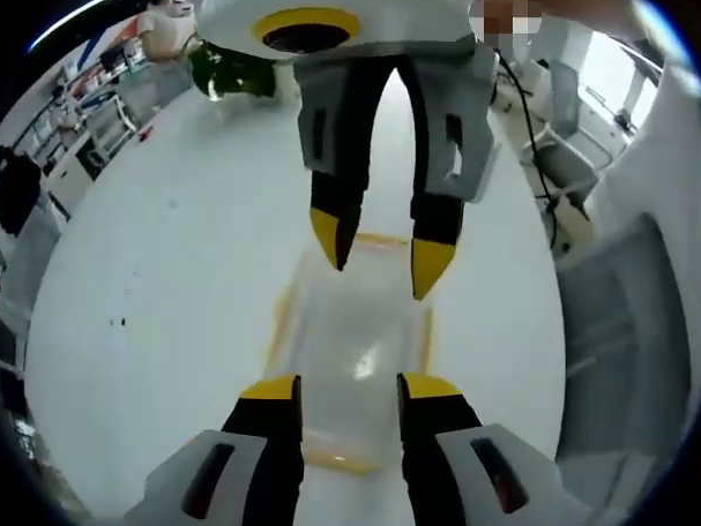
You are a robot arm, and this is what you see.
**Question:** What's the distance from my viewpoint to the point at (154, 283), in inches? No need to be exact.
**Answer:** 10

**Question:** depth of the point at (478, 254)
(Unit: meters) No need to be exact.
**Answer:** 0.27

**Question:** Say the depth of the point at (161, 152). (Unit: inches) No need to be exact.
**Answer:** 17

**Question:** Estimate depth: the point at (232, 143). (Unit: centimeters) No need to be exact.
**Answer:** 41

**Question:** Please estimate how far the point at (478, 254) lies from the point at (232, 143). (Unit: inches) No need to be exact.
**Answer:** 19

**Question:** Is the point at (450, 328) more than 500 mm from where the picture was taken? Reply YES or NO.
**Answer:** NO

